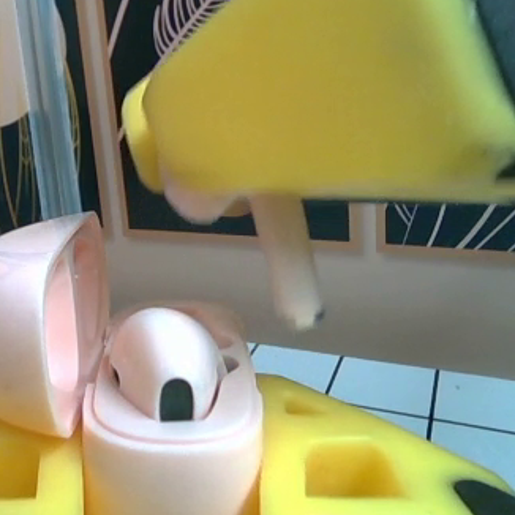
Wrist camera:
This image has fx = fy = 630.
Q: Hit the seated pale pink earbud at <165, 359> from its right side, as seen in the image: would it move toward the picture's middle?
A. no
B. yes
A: A
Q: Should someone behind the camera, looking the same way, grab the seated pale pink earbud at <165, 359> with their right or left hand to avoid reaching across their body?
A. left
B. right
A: A
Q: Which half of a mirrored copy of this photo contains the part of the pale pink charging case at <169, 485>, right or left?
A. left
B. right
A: B
